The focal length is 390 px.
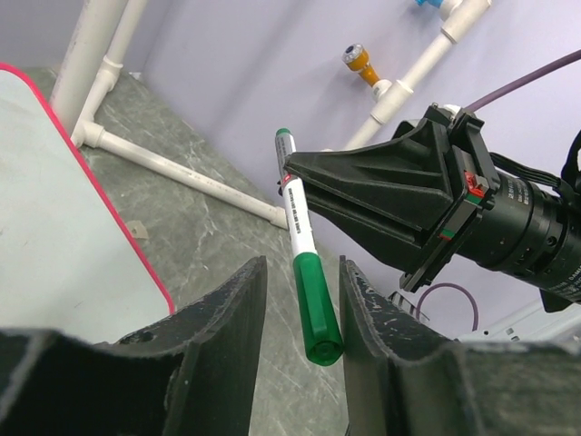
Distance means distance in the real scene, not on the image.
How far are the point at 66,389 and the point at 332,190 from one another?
16.1 cm

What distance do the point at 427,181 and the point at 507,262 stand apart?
0.072m

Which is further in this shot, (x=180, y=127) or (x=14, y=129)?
(x=180, y=127)

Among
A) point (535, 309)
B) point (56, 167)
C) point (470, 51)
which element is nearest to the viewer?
point (56, 167)

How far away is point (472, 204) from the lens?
0.180m

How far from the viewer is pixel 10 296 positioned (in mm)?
290

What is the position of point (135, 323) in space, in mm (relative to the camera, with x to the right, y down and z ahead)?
(-146, 100, 381)

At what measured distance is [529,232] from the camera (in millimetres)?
205

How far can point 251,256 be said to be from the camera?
62.5cm

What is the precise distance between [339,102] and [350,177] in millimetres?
566

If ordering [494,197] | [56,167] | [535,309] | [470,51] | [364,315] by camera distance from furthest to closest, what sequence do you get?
[470,51] → [535,309] → [56,167] → [494,197] → [364,315]

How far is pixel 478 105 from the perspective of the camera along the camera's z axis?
31.2cm

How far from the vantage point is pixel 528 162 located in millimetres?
632

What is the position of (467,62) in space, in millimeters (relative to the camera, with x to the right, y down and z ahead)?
(291, -255, 621)

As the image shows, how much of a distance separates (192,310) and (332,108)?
67.9 centimetres

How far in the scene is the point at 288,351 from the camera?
0.529 meters

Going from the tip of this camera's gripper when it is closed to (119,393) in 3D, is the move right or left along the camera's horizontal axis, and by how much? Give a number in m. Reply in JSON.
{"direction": "left", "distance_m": 0.025}

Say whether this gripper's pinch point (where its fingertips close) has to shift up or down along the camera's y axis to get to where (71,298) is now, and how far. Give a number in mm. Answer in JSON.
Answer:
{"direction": "down", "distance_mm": 47}

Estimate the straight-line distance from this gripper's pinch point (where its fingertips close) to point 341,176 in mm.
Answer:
60

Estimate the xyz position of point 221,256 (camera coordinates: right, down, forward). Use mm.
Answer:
(-100, 57, 588)

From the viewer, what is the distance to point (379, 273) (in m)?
0.798

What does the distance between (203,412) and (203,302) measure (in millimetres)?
37

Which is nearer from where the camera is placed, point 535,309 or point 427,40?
point 535,309

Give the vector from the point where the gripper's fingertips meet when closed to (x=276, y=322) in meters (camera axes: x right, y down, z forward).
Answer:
(-0.024, 0.129, 0.405)

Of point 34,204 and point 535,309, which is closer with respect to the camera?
point 34,204

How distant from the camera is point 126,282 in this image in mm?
385

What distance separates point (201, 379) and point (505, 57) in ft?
2.303
